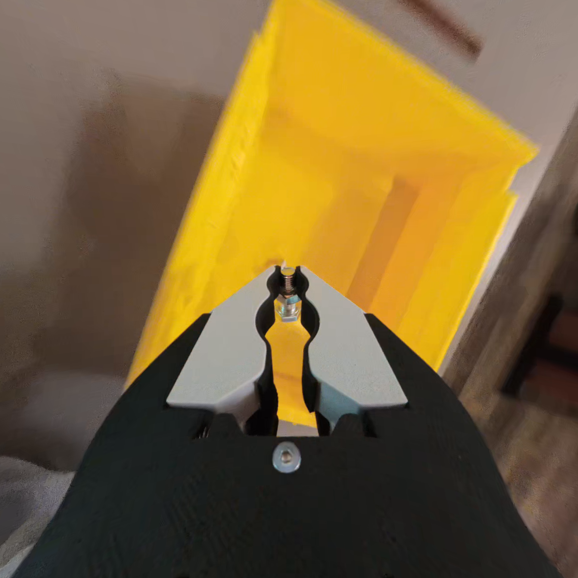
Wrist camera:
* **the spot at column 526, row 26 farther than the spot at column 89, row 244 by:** 2 inches
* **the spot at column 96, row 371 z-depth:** 10 inches
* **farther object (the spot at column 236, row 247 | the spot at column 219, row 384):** The spot at column 236, row 247
